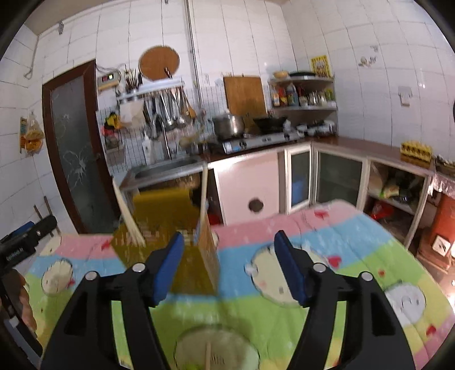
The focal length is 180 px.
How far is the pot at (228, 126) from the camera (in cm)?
136.5
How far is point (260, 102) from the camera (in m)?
1.682
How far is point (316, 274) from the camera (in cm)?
6.8
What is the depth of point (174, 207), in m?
0.269
